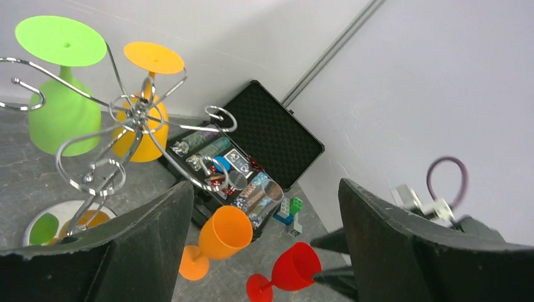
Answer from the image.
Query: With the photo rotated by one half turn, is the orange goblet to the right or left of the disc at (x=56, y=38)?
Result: left
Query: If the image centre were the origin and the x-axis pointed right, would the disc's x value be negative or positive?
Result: negative
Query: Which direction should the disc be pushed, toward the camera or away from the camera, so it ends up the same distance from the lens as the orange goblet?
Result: away from the camera
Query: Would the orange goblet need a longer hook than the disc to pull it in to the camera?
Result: yes
